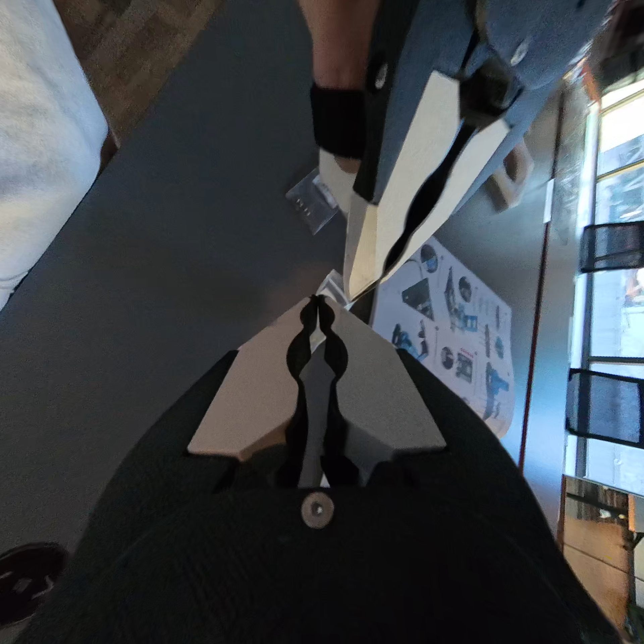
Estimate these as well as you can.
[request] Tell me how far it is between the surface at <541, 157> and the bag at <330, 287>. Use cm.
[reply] 65.7 cm.
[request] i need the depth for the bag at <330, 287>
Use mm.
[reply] 170 mm.
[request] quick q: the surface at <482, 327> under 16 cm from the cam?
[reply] Nope.
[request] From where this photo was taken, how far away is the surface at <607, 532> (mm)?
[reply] 2265 mm.
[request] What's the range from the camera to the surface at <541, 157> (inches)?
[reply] 21.5 in.
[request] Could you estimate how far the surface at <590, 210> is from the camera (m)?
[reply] 3.322 m.
